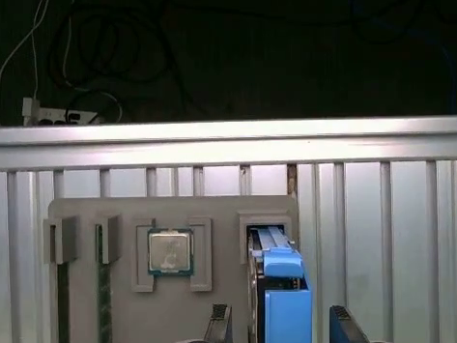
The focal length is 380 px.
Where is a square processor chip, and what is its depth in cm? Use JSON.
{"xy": [170, 251], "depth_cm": 30.4}
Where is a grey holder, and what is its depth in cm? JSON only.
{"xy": [82, 216], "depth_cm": 31.3}
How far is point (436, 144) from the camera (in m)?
0.325
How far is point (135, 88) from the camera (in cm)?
115.1
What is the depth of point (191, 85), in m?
1.147
